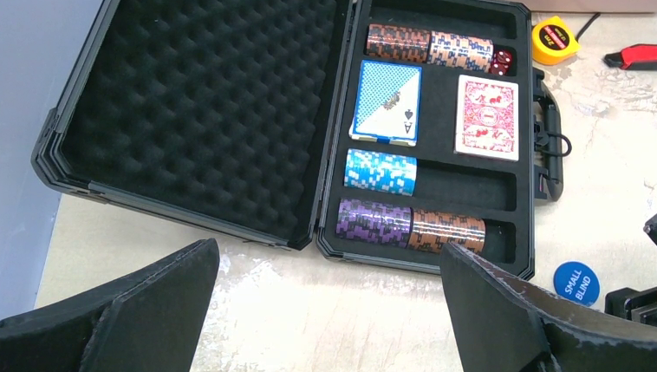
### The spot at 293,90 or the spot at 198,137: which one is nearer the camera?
the spot at 198,137

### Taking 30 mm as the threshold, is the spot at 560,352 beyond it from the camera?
yes

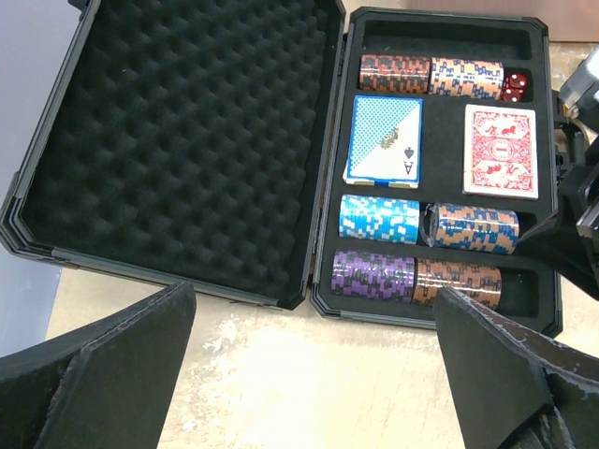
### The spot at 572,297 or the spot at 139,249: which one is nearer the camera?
the spot at 139,249

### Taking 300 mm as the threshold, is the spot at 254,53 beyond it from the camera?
yes

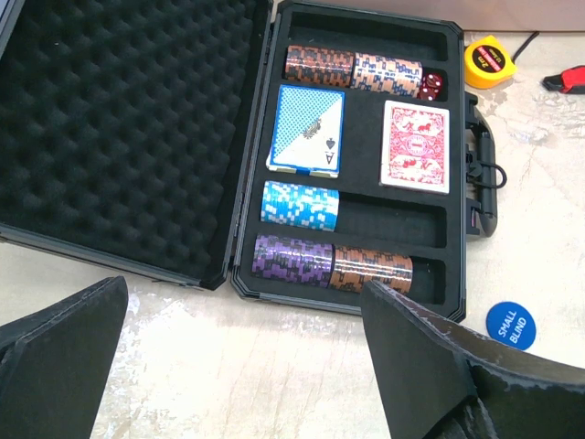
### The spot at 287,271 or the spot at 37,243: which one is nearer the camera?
the spot at 37,243

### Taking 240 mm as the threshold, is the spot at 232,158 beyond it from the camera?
yes

